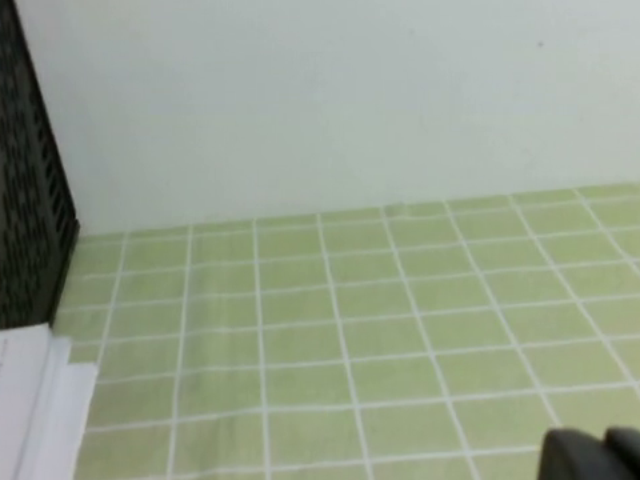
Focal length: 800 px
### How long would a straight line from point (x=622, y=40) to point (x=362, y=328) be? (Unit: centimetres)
Roughly 25.4 centimetres in a straight line.

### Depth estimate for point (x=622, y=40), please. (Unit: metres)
That's 0.533 metres.

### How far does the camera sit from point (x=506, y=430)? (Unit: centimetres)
It's about 39.0 centimetres away.

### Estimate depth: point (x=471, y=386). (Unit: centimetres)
Depth: 41.6 centimetres.

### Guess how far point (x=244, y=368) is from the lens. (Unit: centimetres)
Approximately 43.2 centimetres.

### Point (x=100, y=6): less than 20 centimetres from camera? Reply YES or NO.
NO.

